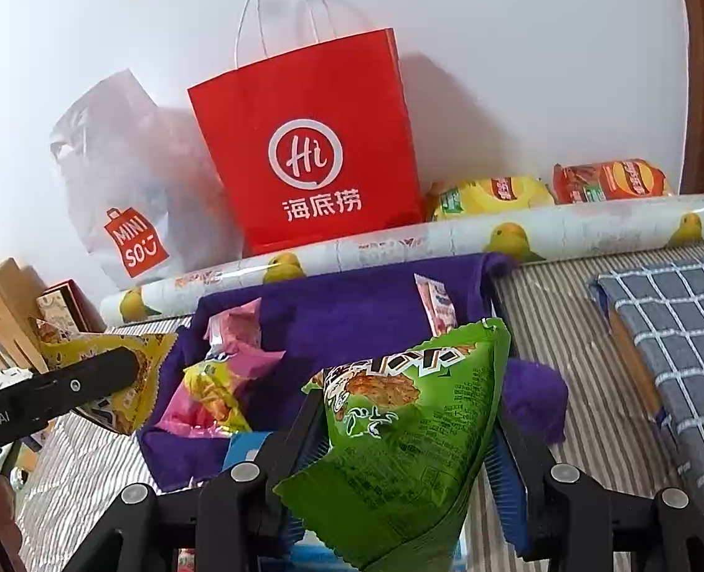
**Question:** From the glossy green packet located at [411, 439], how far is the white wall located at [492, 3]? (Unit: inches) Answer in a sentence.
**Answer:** It comes to 20.5 in.

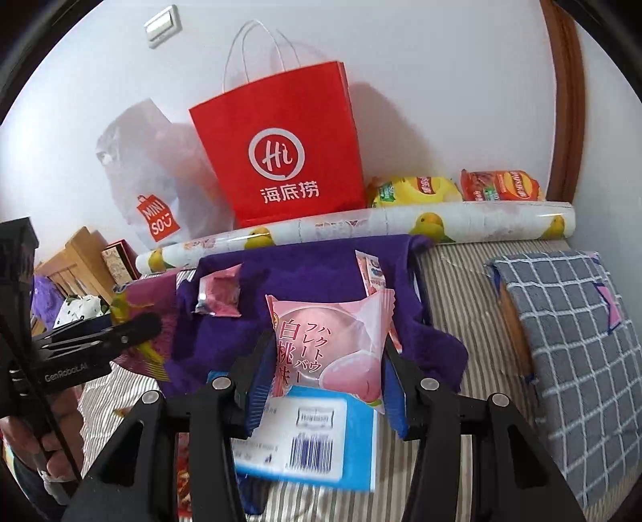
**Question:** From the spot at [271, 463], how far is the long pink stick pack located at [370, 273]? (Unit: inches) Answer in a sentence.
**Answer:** It comes to 8.5 in.

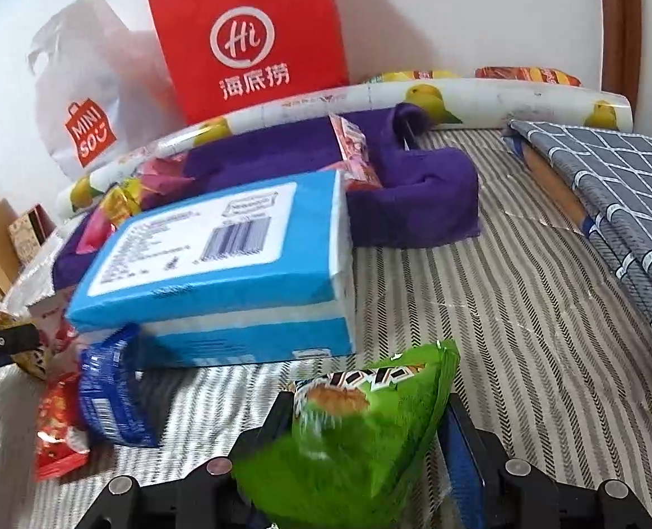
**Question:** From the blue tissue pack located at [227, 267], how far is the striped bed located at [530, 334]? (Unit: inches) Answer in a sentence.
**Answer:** It comes to 5.7 in.

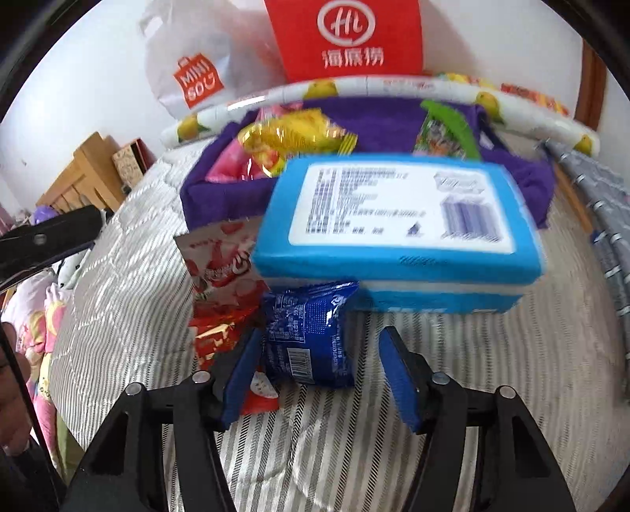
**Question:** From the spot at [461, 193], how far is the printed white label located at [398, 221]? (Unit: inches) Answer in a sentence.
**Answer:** It comes to 1.7 in.

